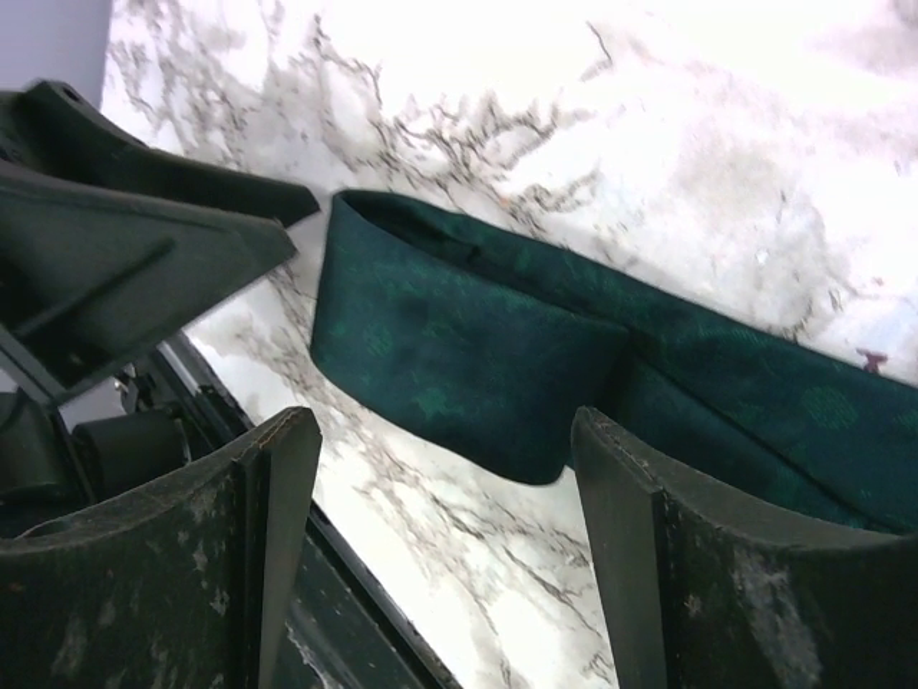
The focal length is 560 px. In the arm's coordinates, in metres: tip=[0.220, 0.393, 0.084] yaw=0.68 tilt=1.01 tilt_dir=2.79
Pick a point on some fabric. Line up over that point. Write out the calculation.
Fabric: pixel (474, 330)
Where the gripper would land: (489, 411)
Offset right in the image ≈ -0.003 m
Offset up in the image ≈ 0.024 m
Image right, in the arm's axes = (cos(yaw), sin(yaw)) = (cos(0.68), sin(0.68)) = (0.778, 0.629)
Image up, in the arm's axes = (-sin(yaw), cos(yaw)) = (-0.629, 0.778)
Move = offset right · image right + offset up · image up = -0.003 · (0.778, 0.629) + 0.024 · (-0.629, 0.778) = (-0.017, 0.017) m
Target = tip + move = (0.220, 0.393) + (-0.017, 0.017) = (0.203, 0.410) m
Length of the move = √((-0.017)² + 0.017²) = 0.024 m
Lined up before the move (within 0.02 m)? 0.024 ≥ 0.02, so no
